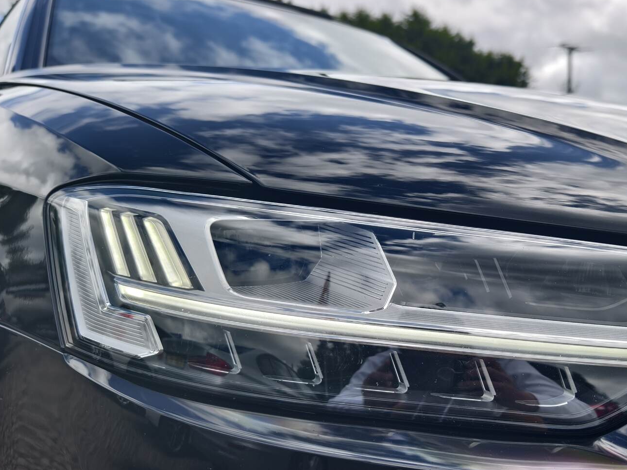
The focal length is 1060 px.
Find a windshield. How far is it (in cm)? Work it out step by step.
Pixel: (209, 32)
Edge pixels: (55, 13), (444, 77)
Apparent span = √((444 − 55)² + (77 − 13)²) = 394 px
Actual span ≈ 105.0 cm
Distance from the camera = focal length × actual span / apparent span = 1060 × 105.0 / 394 = 282.5 cm
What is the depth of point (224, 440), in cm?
148.9
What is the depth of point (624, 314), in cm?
152.9
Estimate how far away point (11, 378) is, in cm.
165.1
